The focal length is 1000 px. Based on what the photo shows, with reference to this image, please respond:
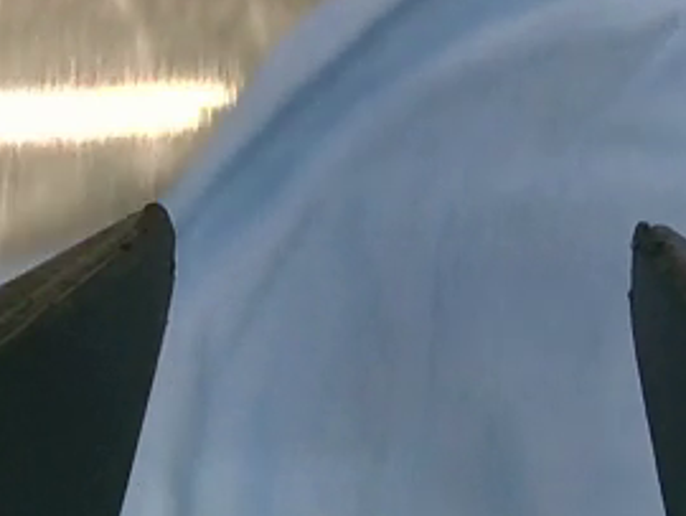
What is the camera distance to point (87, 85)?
27.0 centimetres

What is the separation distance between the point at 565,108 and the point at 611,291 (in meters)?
0.056

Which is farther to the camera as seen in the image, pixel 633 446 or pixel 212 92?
pixel 633 446

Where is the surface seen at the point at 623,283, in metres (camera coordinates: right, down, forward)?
(0.083, 0.007, 0.290)

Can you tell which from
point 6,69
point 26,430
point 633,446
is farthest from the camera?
point 633,446

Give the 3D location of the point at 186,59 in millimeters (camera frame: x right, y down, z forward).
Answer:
(-42, -54, 271)

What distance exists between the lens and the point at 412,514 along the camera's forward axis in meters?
0.294

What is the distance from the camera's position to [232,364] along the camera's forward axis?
0.284 metres

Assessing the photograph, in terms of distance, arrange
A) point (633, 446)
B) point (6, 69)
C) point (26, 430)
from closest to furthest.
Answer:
point (26, 430)
point (6, 69)
point (633, 446)

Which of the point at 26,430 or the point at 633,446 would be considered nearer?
the point at 26,430

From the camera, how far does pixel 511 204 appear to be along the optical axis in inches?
11.18

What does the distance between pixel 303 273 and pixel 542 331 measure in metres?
0.071

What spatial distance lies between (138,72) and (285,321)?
0.079 metres

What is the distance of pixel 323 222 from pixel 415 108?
0.041m

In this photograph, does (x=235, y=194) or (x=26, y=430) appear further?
(x=235, y=194)

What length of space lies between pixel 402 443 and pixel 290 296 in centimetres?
5.3

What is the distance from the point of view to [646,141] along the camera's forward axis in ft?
0.935

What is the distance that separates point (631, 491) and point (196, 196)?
0.153 m

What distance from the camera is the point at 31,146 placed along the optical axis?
0.271 m

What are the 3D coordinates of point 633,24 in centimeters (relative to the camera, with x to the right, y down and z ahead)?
(8.5, -6.8, 28.0)

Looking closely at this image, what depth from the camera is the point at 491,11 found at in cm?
27.6

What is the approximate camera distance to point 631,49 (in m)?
0.281

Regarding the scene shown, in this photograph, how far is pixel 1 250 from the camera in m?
0.275
